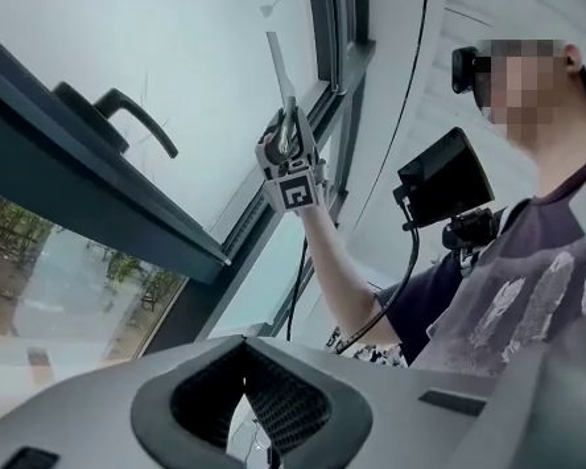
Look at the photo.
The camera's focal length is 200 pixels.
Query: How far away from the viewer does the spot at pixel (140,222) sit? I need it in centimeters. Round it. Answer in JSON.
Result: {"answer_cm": 22}
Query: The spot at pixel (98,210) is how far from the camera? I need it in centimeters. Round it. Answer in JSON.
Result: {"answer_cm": 16}
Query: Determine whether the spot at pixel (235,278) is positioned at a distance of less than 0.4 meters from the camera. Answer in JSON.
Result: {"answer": false}
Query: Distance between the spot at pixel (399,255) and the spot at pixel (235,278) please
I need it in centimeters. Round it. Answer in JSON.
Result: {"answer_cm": 326}
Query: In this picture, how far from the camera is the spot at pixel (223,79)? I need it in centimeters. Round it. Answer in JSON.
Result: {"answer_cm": 32}
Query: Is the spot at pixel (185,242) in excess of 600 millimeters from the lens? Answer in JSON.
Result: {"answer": false}
